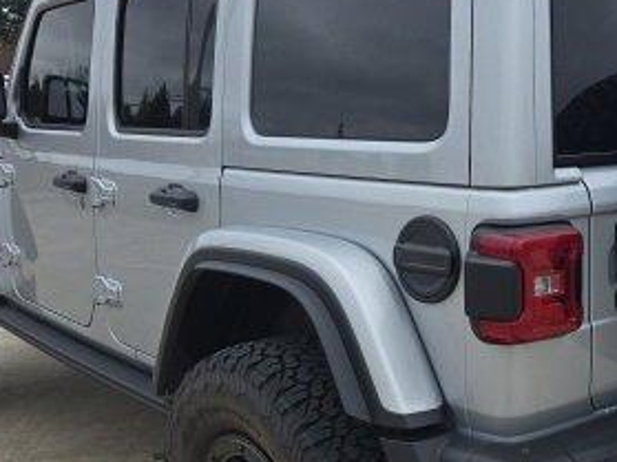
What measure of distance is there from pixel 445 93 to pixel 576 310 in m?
0.52

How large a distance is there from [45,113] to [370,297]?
209 cm

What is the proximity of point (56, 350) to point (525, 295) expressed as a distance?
2184 mm

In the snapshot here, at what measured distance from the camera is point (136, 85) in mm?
3191

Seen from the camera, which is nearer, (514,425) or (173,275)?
(514,425)

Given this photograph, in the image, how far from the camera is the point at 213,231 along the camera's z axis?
8.55 feet

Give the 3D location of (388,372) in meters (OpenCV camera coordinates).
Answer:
(0.16, 0.29, 2.02)

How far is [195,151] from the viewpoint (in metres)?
2.81

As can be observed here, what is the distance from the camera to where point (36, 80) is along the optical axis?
3.93 meters

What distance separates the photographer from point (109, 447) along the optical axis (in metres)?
4.17

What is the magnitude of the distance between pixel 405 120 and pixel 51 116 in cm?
193

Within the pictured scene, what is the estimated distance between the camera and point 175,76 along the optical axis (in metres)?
2.97

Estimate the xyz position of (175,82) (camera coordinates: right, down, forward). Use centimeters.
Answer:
(-37, -42, 296)

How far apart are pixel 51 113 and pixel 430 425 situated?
2.22 meters

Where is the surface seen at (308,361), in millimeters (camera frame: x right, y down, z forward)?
(3, 298, 2300)

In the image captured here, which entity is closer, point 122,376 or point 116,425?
point 122,376

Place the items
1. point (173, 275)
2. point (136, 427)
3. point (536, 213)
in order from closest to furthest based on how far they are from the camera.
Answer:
point (536, 213) < point (173, 275) < point (136, 427)

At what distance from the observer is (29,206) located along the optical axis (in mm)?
3878

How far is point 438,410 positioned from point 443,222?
1.28 feet

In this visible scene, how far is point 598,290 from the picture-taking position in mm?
2034

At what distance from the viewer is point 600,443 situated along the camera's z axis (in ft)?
6.55

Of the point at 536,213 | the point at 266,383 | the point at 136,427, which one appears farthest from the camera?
the point at 136,427
